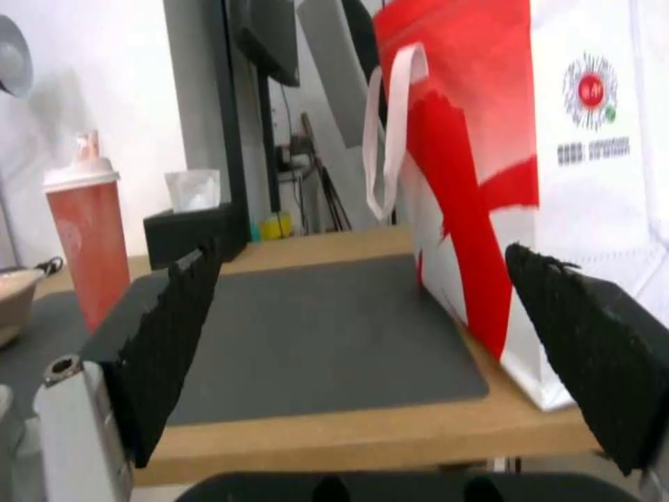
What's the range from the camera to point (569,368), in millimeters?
About 94 mm.
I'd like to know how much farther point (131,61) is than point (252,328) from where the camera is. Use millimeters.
About 428 mm.
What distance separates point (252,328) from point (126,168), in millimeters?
About 712 mm.
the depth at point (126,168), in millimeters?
About 951 mm.
